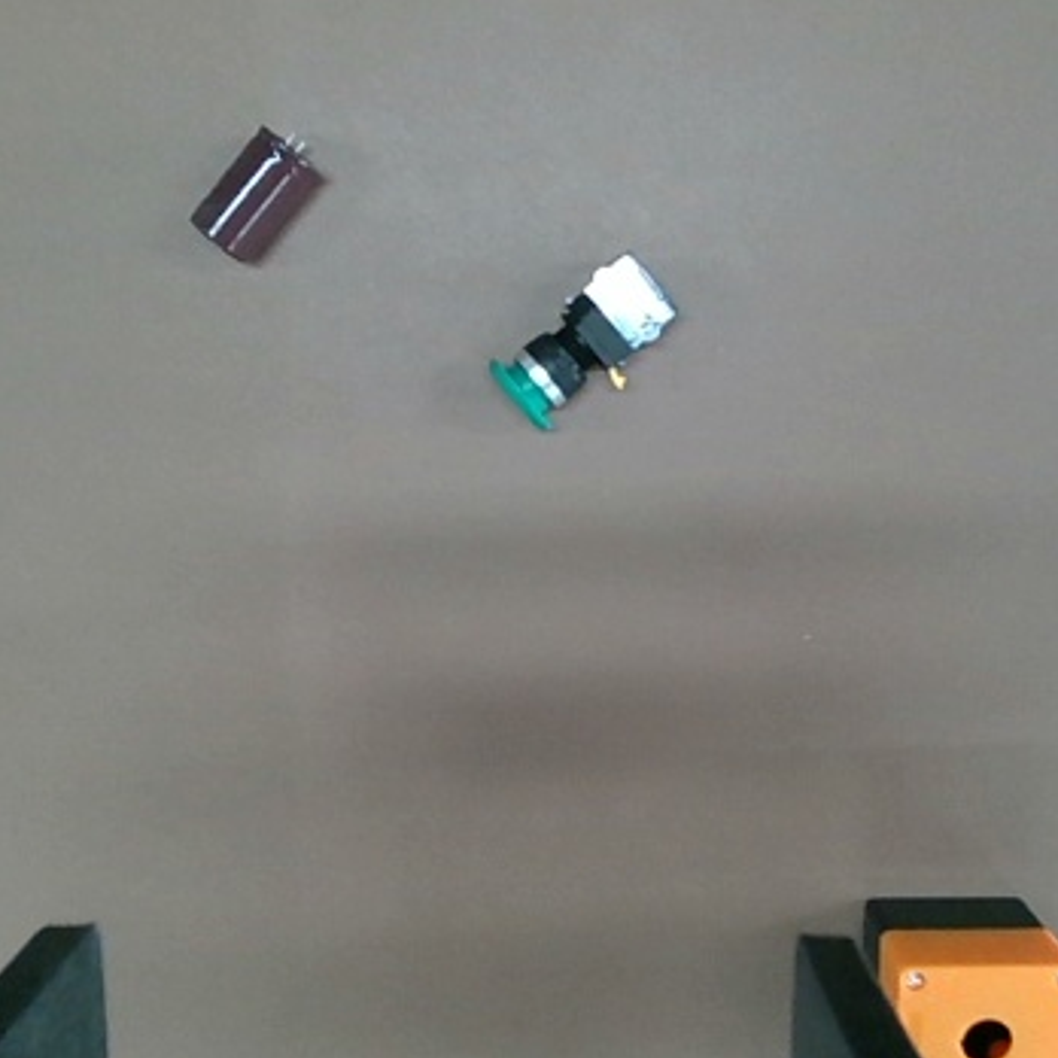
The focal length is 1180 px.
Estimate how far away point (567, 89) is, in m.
0.502
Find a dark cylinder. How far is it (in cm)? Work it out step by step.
Position in the image: (262, 199)
Edge pixels: (219, 246), (299, 146)
Apparent size = sqrt((299 - 219)**2 + (246 - 146)**2) = 128 px
Real size ~ 5.3 cm
Depth = focal length * real size / apparent size = 1180 * 5.3 / 128 = 48.9 cm
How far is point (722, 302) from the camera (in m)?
0.514
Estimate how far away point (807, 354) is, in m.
0.517
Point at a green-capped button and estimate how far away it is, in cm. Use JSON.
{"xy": [573, 345], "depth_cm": 49.7}
